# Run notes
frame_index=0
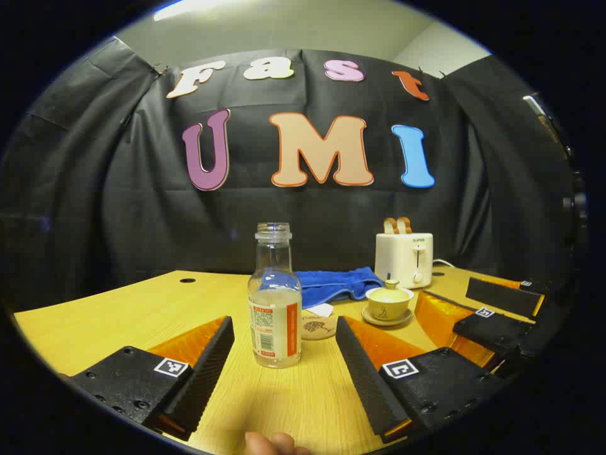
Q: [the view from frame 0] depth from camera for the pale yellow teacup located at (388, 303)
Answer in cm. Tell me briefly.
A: 29cm, roughly.
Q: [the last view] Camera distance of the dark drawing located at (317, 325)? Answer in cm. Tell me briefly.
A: Its depth is about 33cm.
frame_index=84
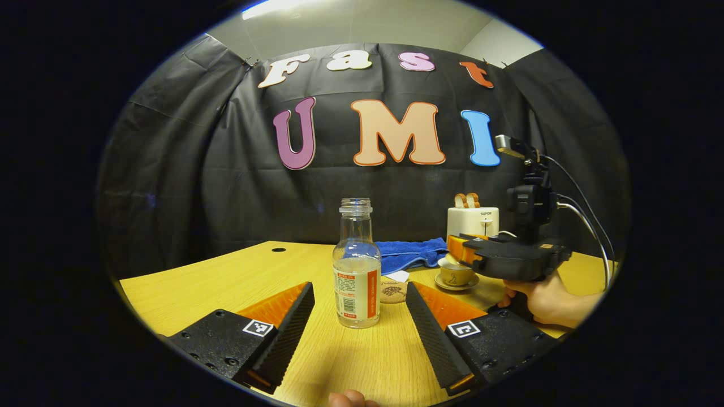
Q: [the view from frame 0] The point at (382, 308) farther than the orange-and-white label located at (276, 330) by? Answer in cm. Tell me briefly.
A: 10cm, approximately.
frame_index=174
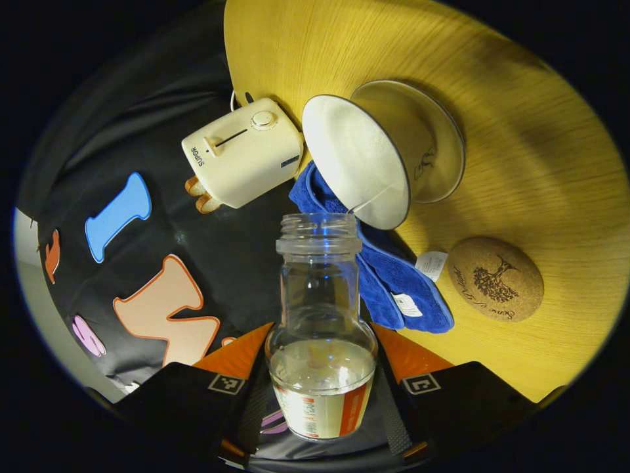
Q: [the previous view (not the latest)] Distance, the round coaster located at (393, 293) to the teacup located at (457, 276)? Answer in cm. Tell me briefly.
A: My estimate is 13cm.
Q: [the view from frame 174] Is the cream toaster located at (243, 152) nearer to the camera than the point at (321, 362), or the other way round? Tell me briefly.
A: It's the point at (321, 362).
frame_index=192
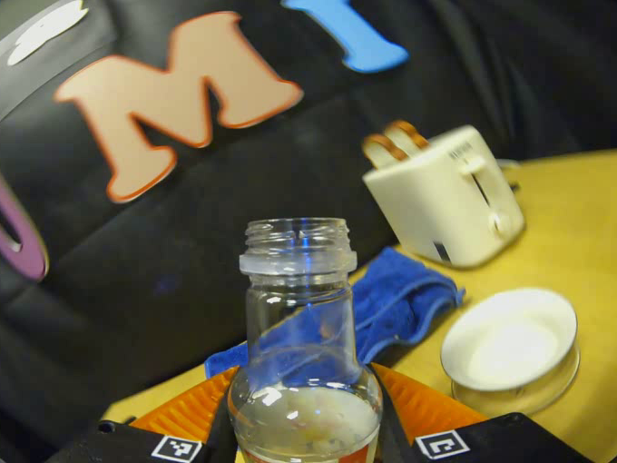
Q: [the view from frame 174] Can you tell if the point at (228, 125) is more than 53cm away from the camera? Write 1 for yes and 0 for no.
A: 0
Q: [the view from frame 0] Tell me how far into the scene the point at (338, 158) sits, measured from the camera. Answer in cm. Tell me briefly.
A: The point at (338, 158) sits about 66cm away.
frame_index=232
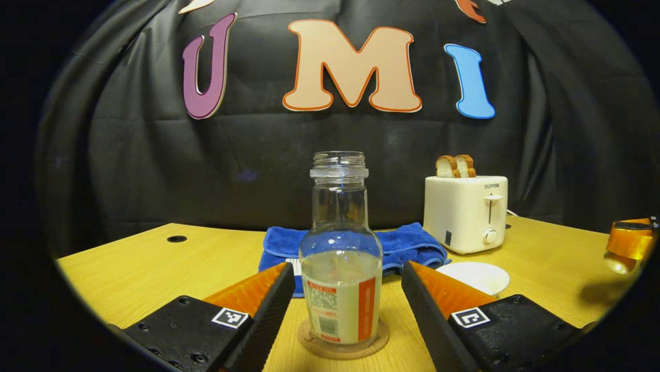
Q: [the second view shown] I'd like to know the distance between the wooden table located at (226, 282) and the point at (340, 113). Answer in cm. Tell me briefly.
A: 77cm
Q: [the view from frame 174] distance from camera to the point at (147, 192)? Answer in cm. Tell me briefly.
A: It's about 40cm away.
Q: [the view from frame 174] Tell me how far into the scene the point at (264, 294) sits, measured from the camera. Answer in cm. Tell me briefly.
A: I'd say 46cm.
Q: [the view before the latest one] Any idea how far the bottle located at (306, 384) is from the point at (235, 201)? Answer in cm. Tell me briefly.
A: I'd say 40cm.
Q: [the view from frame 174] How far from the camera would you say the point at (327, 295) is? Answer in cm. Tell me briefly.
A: Roughly 9cm from the viewpoint.
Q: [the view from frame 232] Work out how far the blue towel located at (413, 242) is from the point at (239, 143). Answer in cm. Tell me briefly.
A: approx 47cm
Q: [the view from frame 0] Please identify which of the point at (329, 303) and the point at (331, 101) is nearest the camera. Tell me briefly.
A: The nearer one is the point at (329, 303).
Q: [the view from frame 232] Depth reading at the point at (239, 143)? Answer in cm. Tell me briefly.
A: Its depth is about 51cm.
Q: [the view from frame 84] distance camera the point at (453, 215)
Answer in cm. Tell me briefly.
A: 55cm from the camera.
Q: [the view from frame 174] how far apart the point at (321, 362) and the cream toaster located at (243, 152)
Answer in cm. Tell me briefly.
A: Roughly 29cm in a straight line.
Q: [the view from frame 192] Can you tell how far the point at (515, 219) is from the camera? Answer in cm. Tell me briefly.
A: The camera is 30cm from the point at (515, 219).
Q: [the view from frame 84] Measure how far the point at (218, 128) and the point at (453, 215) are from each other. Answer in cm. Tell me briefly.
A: It's about 119cm.
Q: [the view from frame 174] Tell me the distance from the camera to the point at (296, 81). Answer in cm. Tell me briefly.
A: 19cm.
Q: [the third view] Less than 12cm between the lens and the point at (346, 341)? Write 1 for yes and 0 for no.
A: 1
